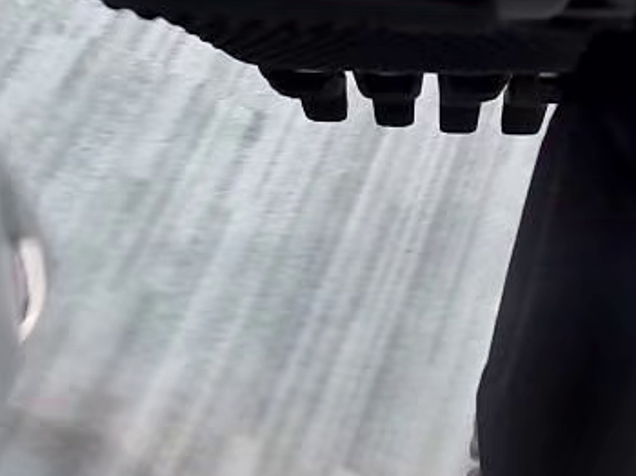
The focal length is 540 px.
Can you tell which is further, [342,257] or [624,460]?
[342,257]

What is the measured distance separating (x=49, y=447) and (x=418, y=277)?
364 millimetres

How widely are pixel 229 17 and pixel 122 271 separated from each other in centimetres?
54.0

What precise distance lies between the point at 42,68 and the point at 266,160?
0.715ft

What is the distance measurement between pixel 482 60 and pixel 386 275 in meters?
0.547

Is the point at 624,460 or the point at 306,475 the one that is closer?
the point at 624,460

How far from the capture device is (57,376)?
551mm

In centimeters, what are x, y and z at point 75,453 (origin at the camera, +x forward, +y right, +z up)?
(54.8, -20.3, -18.5)

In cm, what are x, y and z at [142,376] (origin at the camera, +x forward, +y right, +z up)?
(55.9, -15.4, -12.5)

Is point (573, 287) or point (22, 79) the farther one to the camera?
point (22, 79)

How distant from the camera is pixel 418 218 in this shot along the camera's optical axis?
60.8 centimetres

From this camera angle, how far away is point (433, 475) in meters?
0.582

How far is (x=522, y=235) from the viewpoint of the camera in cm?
5.7

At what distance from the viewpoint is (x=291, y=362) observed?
1.886 feet

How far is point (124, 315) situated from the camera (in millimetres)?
562

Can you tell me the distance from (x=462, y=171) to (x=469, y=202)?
3.8 centimetres

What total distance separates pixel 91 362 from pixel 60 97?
24.9 centimetres

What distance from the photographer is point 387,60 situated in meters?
0.061

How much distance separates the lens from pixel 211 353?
56.7cm

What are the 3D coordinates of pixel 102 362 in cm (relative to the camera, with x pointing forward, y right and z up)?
(55.6, -18.7, -11.0)

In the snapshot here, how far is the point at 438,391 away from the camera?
1.938 feet
